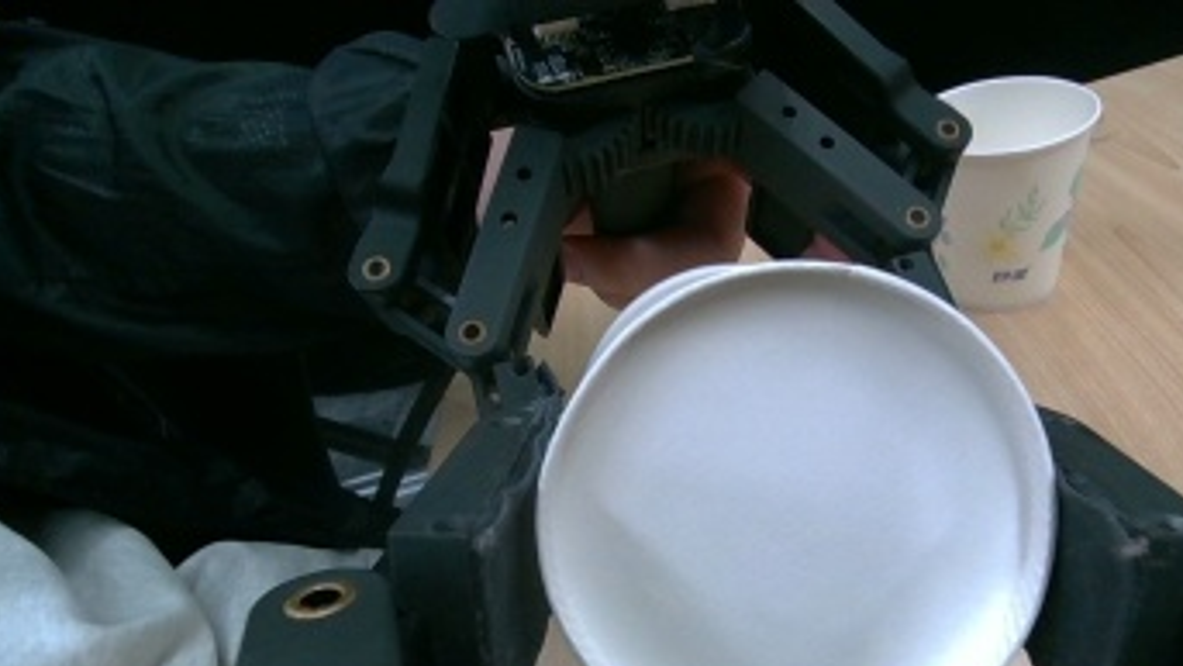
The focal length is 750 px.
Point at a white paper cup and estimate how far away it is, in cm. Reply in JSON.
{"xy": [798, 477], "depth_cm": 8.0}
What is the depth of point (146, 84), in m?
0.257
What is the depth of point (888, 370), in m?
0.079
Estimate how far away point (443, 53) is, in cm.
14.8
